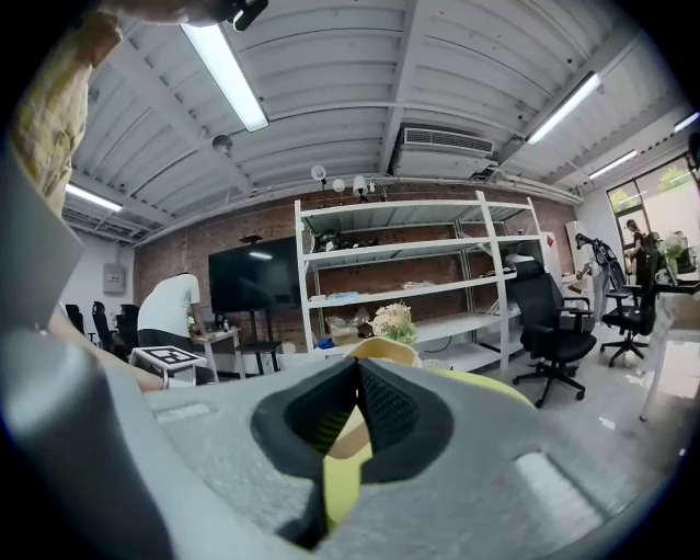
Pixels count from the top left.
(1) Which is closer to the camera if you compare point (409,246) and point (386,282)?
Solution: Point (409,246).
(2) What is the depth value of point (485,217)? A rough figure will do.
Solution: 5 ft.
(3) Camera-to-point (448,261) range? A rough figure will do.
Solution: 7 ft.
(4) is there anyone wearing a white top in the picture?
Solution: yes, someone in a white top is leaning over a table on the left.
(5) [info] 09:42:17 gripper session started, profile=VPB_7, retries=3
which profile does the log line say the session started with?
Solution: the log line says the profile is VPB_7.
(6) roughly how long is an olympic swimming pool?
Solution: 50 metres
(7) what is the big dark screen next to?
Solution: it's next to the white metal shelves, just to their left.
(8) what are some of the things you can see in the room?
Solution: shelves, office chairs, a big screen, flowers, ceiling lights
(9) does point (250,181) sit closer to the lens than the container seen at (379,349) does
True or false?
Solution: False.
